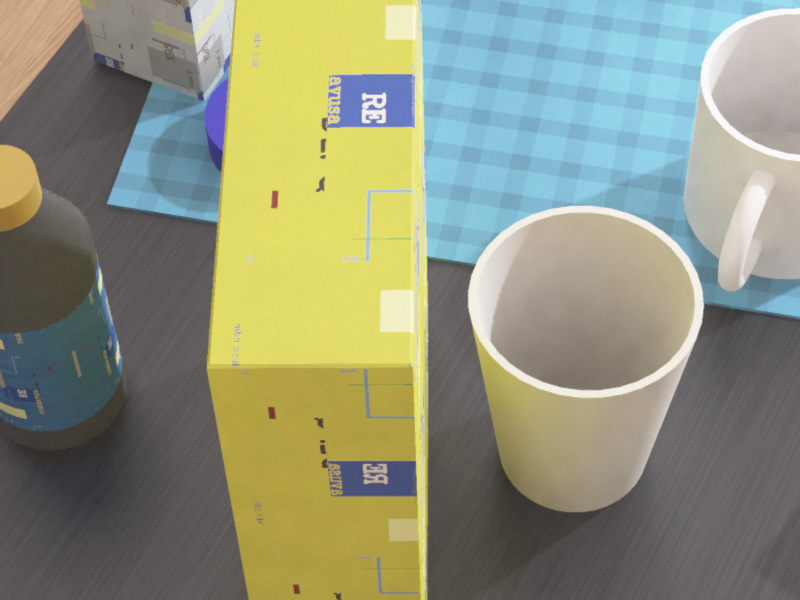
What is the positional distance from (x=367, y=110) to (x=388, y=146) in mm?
15

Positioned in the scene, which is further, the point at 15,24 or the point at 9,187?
the point at 15,24

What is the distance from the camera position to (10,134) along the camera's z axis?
0.94m

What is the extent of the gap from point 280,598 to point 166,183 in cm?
32.0

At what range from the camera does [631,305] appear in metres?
0.81

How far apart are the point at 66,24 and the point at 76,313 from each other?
1.44 m

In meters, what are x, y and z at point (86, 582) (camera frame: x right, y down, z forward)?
(-0.123, 0.111, 0.813)

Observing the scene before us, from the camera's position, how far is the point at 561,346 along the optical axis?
0.84m

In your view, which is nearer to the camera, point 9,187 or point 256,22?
point 256,22

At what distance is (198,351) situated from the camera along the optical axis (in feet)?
2.87

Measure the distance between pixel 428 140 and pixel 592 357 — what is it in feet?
0.49

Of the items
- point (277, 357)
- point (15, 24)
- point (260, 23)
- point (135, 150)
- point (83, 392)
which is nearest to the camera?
point (277, 357)

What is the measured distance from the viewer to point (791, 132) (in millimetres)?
927

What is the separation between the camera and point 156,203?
91.8cm

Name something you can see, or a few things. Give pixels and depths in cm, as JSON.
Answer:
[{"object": "cup", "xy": [581, 334], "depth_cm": 83.0}]

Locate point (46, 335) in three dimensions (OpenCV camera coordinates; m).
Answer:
(-0.134, 0.013, 0.783)

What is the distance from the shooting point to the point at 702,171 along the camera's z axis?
2.847 ft

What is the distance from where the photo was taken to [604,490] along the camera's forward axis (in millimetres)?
810
